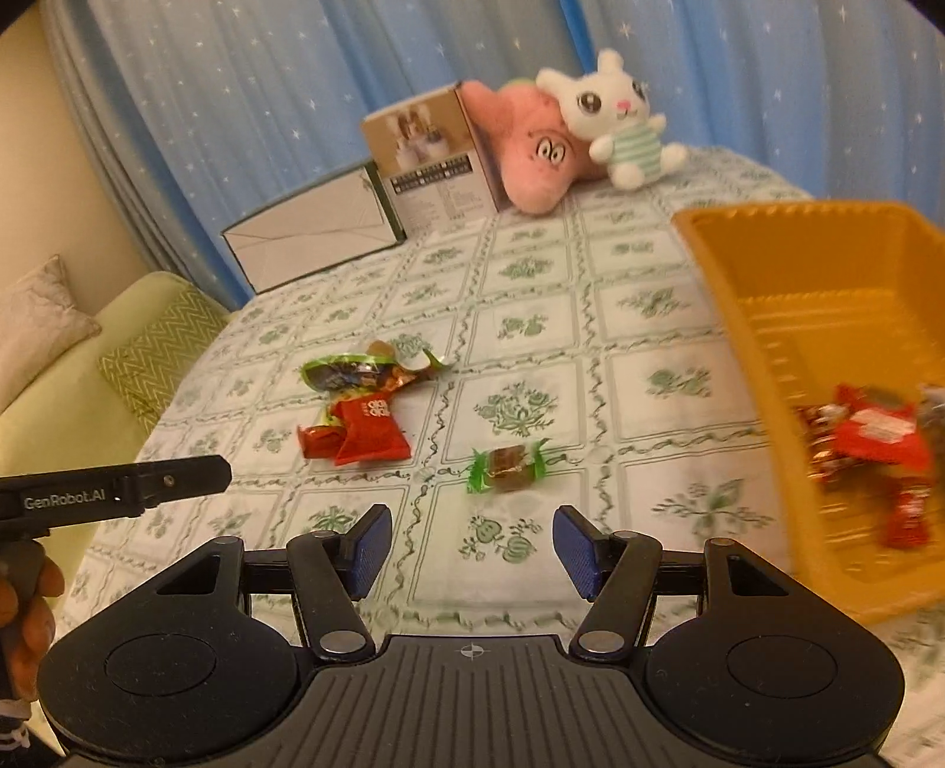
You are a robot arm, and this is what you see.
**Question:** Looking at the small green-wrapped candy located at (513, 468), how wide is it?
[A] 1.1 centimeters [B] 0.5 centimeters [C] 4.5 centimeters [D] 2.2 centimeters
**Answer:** [D] 2.2 centimeters

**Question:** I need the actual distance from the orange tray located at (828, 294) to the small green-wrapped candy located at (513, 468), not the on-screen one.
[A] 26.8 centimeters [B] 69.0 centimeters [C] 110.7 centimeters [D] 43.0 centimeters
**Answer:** [A] 26.8 centimeters

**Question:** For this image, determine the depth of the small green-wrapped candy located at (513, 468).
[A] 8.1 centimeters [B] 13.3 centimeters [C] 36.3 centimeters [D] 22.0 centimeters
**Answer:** [D] 22.0 centimeters

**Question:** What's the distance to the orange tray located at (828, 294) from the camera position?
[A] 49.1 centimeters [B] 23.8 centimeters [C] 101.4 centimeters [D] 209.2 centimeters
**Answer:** [B] 23.8 centimeters

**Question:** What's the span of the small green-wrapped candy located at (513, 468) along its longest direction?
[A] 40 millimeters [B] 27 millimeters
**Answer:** [A] 40 millimeters

